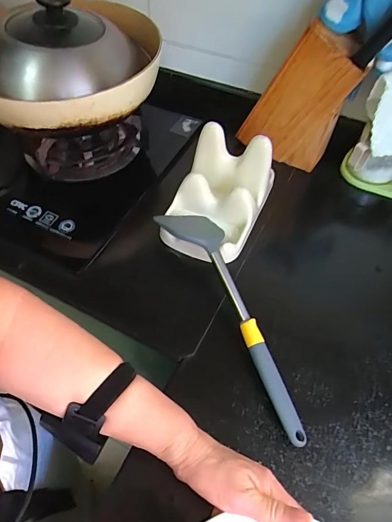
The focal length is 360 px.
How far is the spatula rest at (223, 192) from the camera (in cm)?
54.6
